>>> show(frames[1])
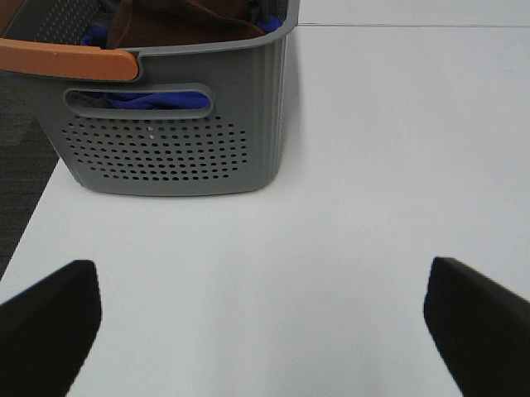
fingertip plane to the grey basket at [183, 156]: 27.6 centimeters
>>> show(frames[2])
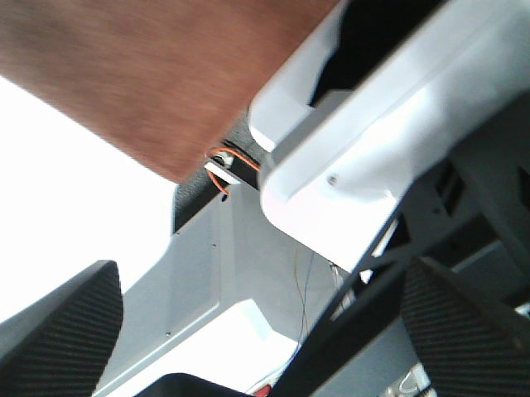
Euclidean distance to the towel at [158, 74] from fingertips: 9.8 centimeters
